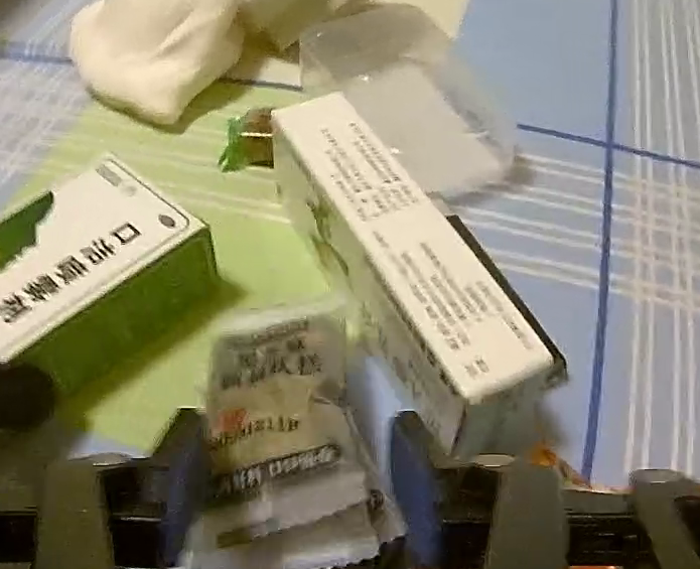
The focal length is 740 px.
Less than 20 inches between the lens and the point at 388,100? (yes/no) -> Yes.
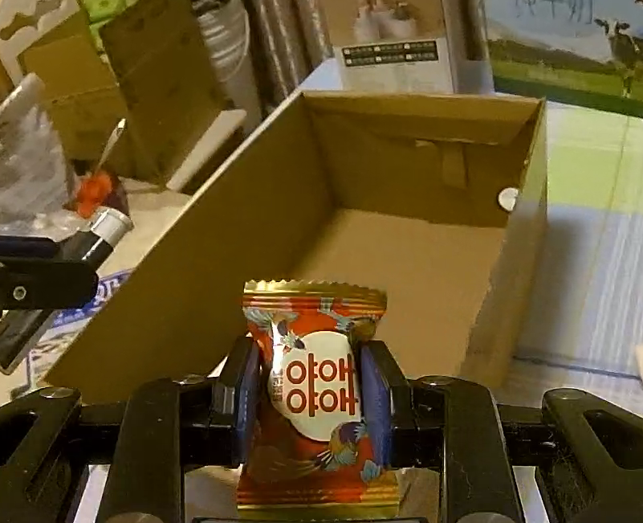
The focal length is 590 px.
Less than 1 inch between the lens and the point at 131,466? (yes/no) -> No.
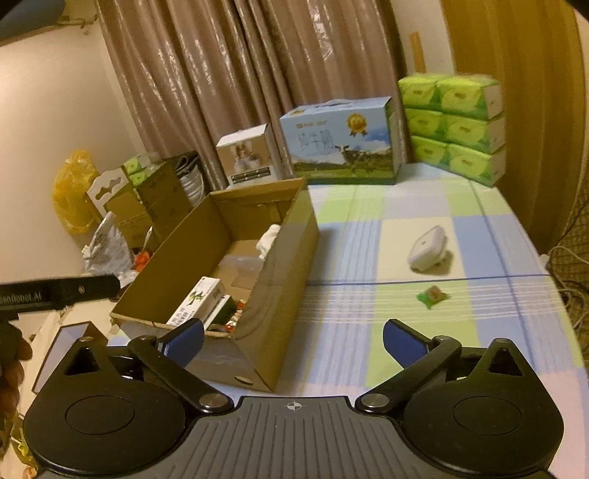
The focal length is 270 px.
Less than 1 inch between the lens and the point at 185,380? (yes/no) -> No.
